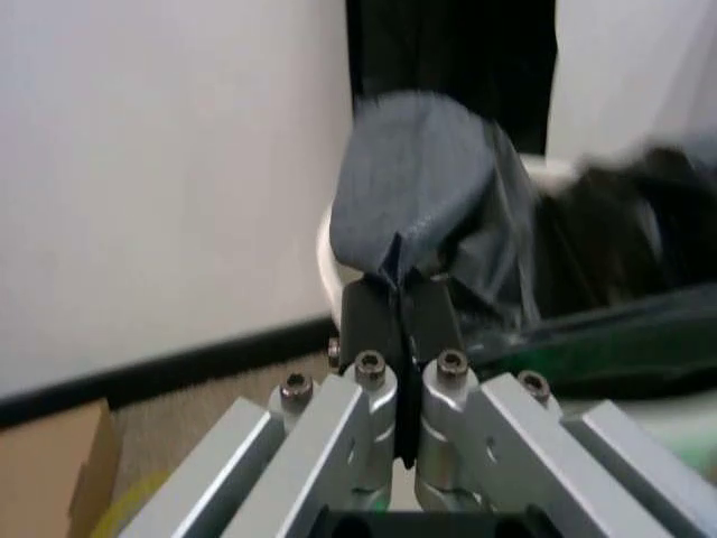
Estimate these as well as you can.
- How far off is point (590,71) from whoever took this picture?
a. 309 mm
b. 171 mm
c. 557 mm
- c
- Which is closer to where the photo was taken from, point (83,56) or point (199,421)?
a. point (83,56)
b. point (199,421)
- a
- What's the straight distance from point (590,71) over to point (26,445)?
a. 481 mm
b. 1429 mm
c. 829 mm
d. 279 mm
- c
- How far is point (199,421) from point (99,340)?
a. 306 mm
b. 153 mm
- b
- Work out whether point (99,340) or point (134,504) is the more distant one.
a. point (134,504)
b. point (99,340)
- b
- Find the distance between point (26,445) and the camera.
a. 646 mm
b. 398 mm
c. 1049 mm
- b
